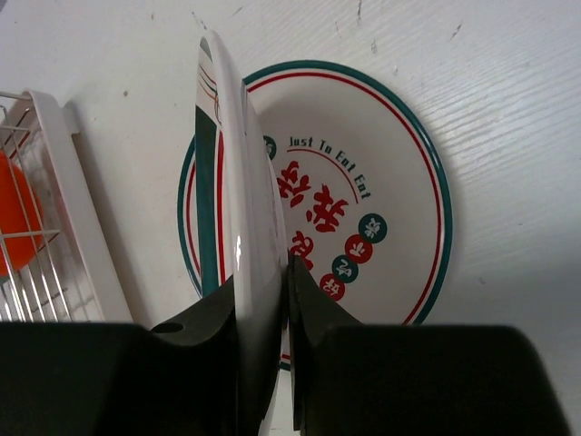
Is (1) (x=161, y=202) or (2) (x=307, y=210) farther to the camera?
(1) (x=161, y=202)

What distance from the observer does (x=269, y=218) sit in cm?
10.8

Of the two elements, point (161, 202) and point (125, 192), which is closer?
point (161, 202)

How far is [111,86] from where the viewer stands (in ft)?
1.14

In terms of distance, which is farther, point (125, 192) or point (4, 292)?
point (4, 292)

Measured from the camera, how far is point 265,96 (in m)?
0.24

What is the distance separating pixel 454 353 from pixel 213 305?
2.68 inches

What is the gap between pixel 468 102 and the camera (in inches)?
7.41

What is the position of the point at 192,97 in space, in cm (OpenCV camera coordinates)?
(-8.2, -10.4, 29.3)

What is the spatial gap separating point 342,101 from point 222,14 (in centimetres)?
12.7

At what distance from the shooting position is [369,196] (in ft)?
0.72

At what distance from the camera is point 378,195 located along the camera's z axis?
217mm

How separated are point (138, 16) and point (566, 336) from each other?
0.39 m

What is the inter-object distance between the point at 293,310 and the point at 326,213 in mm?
148

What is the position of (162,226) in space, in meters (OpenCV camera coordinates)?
(-0.118, 0.003, 0.327)

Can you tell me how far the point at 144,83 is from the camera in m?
0.32

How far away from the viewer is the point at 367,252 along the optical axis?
222 mm

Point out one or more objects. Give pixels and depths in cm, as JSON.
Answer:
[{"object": "upright plate", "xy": [241, 182], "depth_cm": 9.4}, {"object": "flat plate", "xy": [381, 163], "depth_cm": 21.4}]
